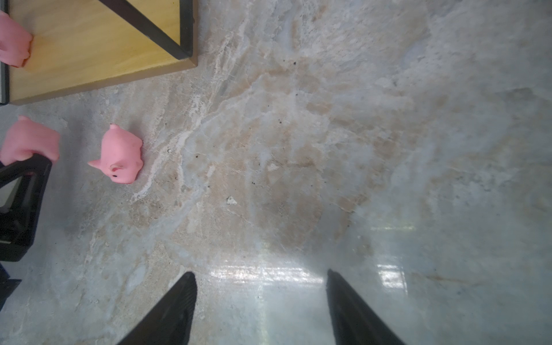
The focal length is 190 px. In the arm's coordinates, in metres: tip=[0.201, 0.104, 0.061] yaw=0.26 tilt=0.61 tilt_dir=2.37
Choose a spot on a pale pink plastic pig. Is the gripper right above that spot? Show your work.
Pale pink plastic pig: at (33, 144)
Going straight down, the gripper lands at: (283, 248)
Gap right in the image ≈ -0.215 m
Gap up in the image ≈ 0.079 m
Image right, in the arm's axes = (cos(yaw), sin(yaw)) = (cos(0.26), sin(0.26)) = (0.966, 0.257)
Image up, in the arm's axes = (-sin(yaw), cos(yaw)) = (-0.257, 0.966)
Move = gap right × image right + gap up × image up = -0.215 × (0.966, 0.257) + 0.079 × (-0.257, 0.966) = (-0.228, 0.021) m
Goal = tip + move = (0.201, 0.104) + (-0.228, 0.021) = (-0.027, 0.125) m
Distance to move = √((-0.228)² + 0.021²) = 0.229 m
Lined up (within 0.02 m)? 0.229 ≥ 0.02, so no
